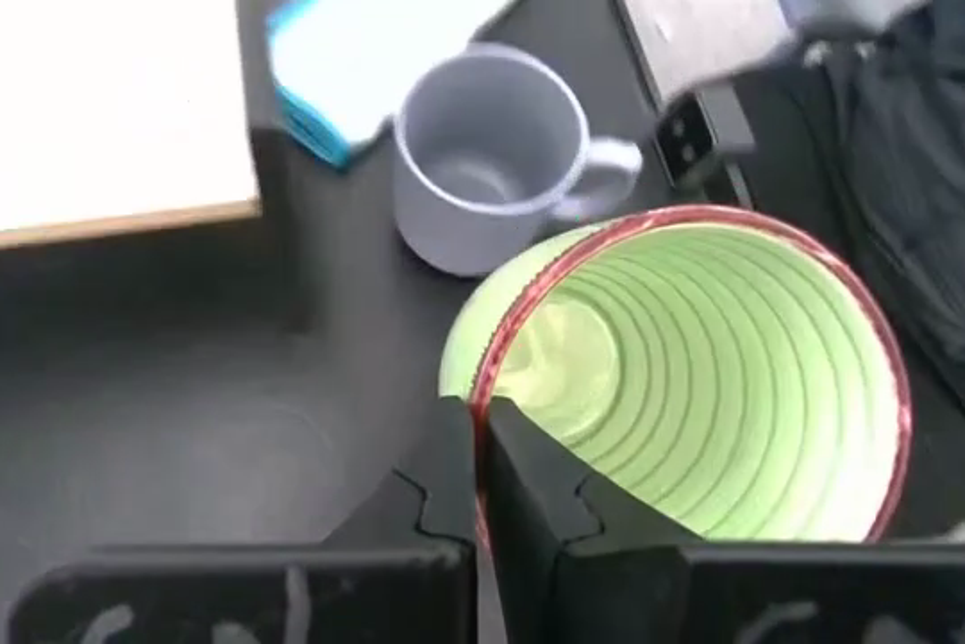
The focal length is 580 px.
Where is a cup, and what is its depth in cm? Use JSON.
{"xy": [495, 145], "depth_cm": 32.9}
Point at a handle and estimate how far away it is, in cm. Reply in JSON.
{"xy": [615, 154], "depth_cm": 27.2}
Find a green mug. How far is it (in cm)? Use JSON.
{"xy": [678, 333], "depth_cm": 14.7}
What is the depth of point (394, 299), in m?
0.33
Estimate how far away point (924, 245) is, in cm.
57.6
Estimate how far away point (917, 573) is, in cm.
3.5
